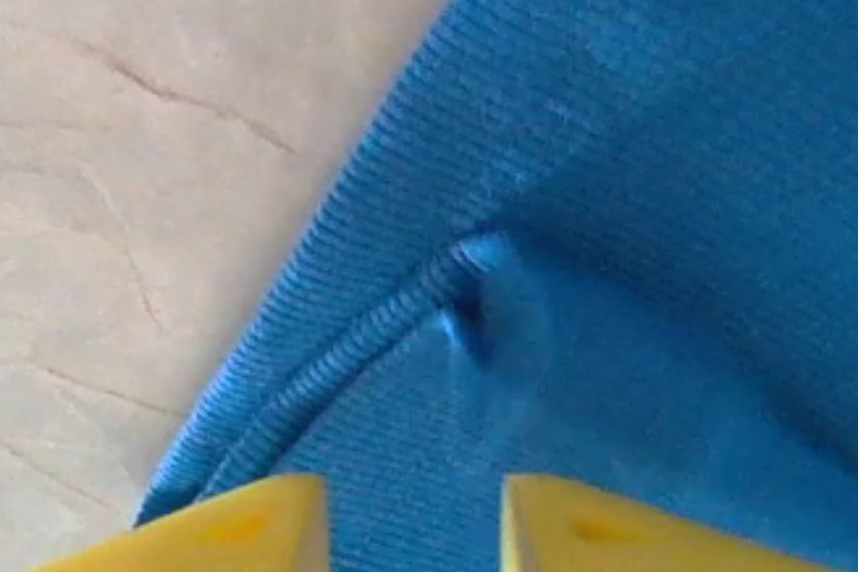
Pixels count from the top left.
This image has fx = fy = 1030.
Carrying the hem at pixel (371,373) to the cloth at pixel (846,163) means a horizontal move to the right in the frame.
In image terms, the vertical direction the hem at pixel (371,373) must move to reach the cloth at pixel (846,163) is up.
